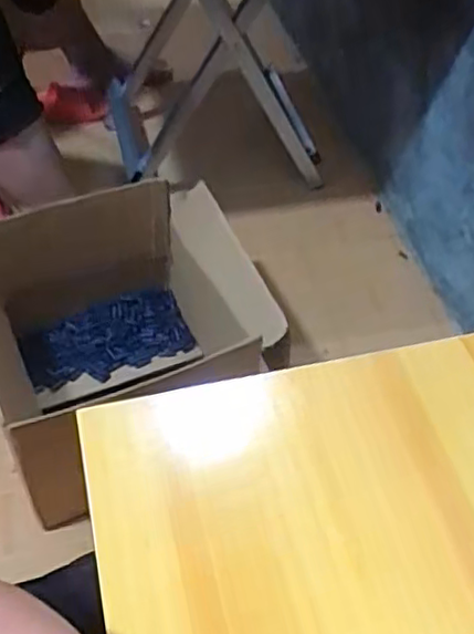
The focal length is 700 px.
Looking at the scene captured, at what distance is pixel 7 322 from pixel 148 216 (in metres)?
0.23

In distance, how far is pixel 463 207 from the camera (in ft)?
3.51

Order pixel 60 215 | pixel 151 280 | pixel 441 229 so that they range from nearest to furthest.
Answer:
pixel 60 215, pixel 151 280, pixel 441 229

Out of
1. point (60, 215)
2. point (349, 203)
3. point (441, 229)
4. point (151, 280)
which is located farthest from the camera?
point (349, 203)

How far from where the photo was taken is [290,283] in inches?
48.79

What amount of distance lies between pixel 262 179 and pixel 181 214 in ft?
1.18

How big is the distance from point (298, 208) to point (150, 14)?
2.088 ft

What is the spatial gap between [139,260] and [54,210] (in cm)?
15.0

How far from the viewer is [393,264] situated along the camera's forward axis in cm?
119.5

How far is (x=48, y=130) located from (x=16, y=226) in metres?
0.47

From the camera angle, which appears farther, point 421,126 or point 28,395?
point 421,126

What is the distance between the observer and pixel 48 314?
96.7cm

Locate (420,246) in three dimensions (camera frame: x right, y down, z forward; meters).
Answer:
(0.311, -0.122, 1.184)

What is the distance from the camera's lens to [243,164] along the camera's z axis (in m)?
1.26

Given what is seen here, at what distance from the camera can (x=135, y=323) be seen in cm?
101.7

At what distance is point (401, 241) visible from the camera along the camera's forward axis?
1.18 meters

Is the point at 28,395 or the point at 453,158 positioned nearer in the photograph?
the point at 28,395

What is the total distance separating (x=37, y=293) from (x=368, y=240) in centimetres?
57.2

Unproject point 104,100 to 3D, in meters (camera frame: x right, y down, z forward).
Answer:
(-0.253, -0.414, 1.316)

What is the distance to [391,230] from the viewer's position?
1.19 m

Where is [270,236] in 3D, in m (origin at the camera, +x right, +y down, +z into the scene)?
(0.060, -0.147, 1.257)

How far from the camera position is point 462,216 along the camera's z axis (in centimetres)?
107.9

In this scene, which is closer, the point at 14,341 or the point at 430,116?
the point at 14,341
